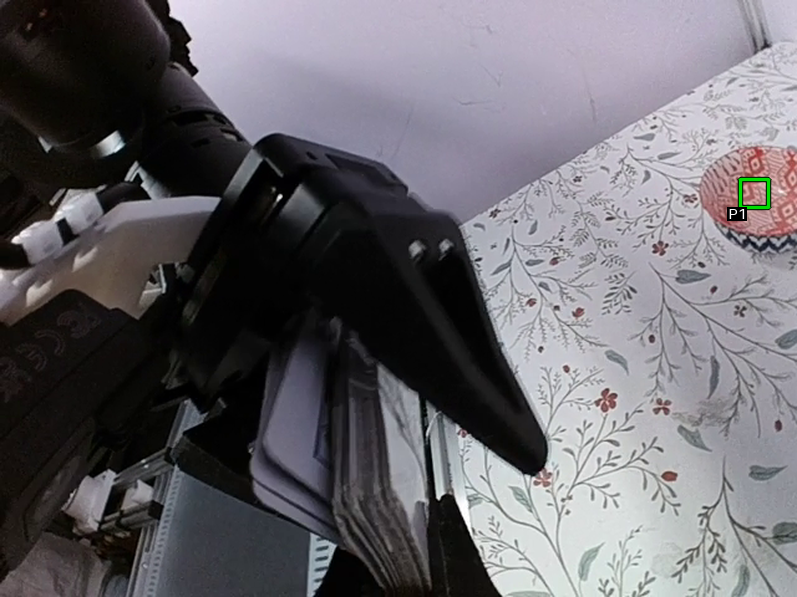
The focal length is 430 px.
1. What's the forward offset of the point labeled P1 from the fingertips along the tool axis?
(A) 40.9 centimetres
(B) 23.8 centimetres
(B)
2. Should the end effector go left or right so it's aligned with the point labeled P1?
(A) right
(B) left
(A)
